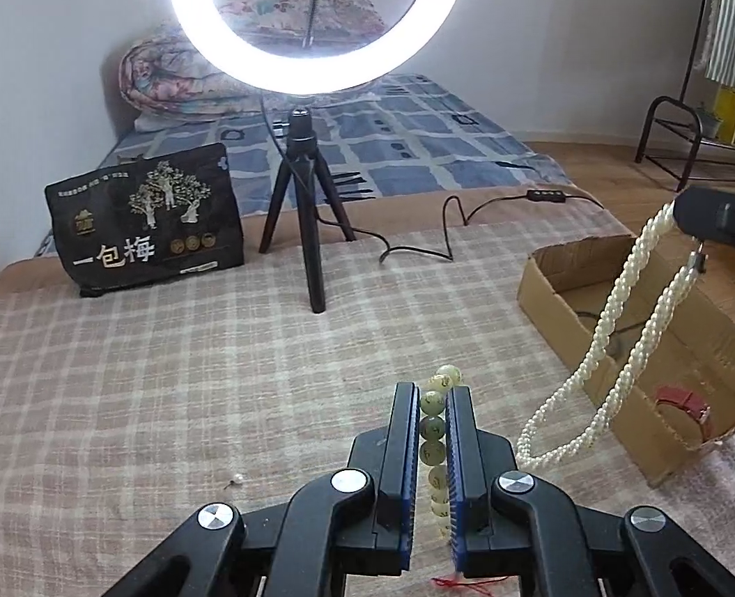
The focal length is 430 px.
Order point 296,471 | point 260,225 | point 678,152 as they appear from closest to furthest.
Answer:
point 296,471
point 260,225
point 678,152

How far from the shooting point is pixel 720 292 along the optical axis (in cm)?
96.7

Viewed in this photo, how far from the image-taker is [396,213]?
595 mm

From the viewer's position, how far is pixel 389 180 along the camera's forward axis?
2.360 feet

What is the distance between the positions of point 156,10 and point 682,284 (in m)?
1.647

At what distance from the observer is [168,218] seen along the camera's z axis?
0.451 metres

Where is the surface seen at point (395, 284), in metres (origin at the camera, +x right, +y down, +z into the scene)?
(0.031, -0.016, 0.477)

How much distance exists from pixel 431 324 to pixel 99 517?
0.362 meters

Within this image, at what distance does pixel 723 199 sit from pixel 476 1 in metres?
1.717

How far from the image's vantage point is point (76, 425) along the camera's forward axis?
1.056 ft

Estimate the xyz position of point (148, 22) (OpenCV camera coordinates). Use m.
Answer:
(-0.803, -0.929, 1.121)

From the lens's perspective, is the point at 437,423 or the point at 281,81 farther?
the point at 281,81

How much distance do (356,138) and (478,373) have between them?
67.5 cm

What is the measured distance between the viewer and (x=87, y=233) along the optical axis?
1.394 feet

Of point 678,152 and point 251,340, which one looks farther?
point 678,152

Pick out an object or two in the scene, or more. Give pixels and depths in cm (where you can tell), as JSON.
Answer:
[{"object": "black tripod", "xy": [306, 212], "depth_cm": 43.0}, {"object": "blanket", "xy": [150, 393], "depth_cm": 35.9}, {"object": "pale green bead bracelet", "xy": [435, 428]}, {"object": "black pouch", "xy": [146, 222], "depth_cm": 44.4}, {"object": "creamy white pearl necklace", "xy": [623, 351]}, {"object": "red strap", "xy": [683, 403], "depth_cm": 26.2}]

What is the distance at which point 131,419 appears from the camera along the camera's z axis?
33.5cm

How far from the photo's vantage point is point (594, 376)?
32.9cm
